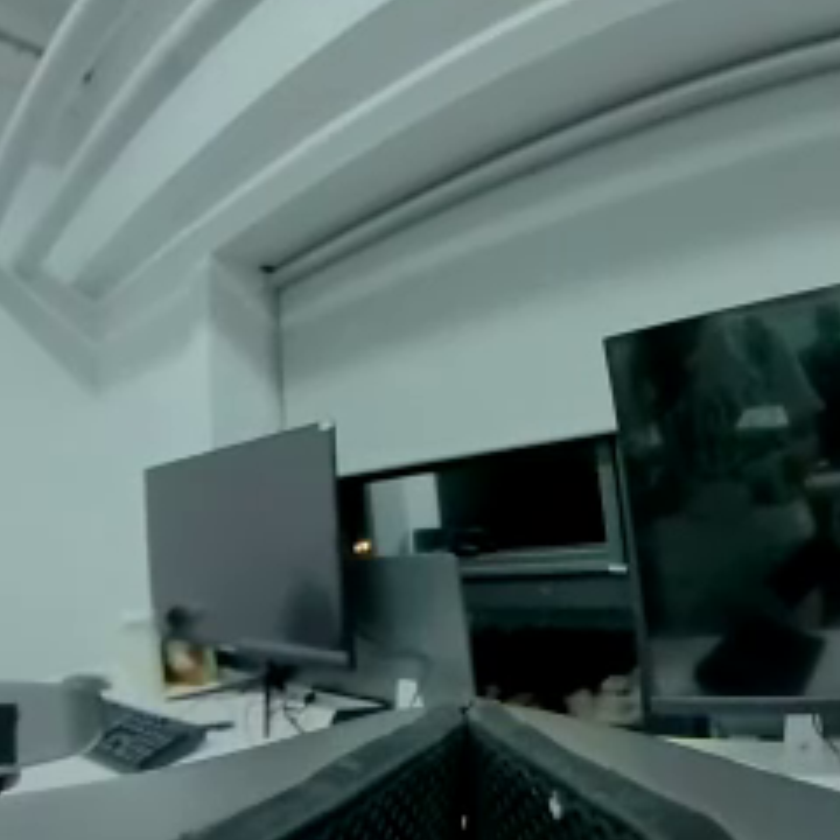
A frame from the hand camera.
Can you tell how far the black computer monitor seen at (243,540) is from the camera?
~83.3 centimetres
